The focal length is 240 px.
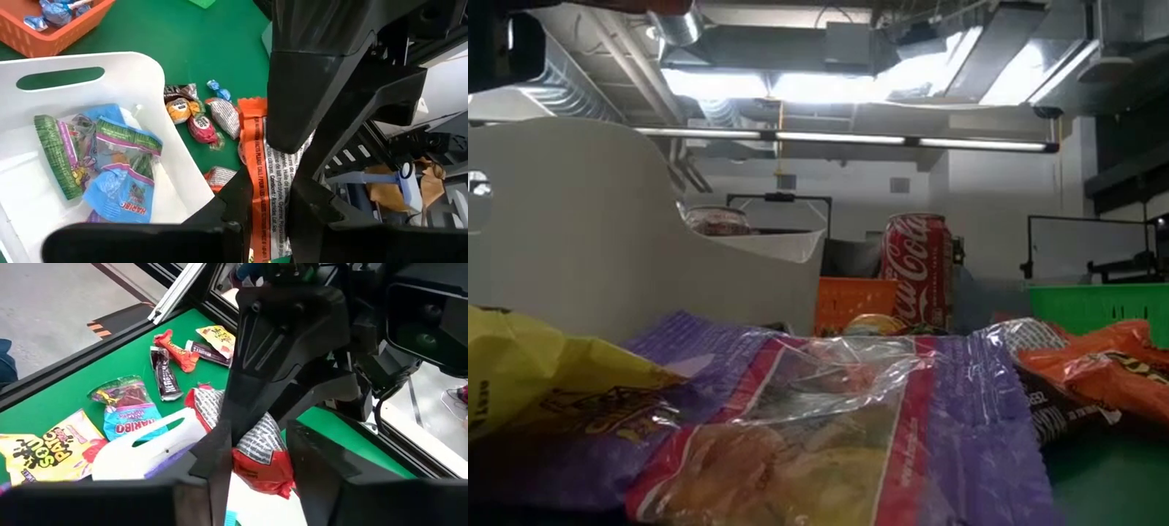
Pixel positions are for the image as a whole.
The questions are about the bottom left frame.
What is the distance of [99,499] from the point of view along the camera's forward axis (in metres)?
0.04

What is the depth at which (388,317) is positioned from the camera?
0.411 feet

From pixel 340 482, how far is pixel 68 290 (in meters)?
1.78

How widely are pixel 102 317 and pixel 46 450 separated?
140.3 centimetres

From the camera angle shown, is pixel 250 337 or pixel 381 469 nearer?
pixel 381 469

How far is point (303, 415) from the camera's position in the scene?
0.43 m

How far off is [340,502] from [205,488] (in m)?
0.04

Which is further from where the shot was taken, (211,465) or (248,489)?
(248,489)

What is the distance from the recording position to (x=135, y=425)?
26.5 cm

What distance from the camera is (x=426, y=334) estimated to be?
0.12 m

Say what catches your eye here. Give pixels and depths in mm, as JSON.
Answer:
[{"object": "red packet", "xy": [260, 457], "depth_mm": 97}]

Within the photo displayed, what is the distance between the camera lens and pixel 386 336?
134 mm

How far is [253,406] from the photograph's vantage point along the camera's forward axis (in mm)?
109

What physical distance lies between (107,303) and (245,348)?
1649mm

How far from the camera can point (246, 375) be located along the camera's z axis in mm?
117

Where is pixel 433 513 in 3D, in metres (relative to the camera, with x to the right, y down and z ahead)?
(0.033, 0.019, 0.038)

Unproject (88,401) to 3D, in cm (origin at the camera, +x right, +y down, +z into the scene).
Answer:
(-16.5, 0.8, 27.2)

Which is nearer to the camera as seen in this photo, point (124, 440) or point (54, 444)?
point (124, 440)
